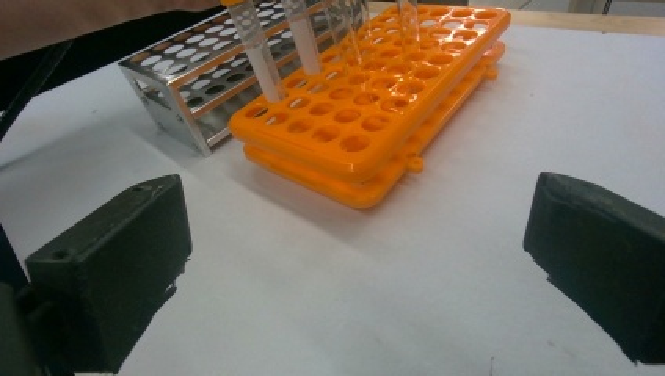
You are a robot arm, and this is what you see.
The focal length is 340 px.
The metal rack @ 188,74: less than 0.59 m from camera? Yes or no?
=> yes
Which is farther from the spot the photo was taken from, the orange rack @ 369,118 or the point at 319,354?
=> orange rack @ 369,118
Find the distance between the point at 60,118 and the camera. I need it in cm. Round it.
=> 43
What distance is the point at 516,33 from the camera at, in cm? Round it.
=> 38
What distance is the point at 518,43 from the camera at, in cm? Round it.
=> 36
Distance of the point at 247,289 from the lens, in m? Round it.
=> 0.20
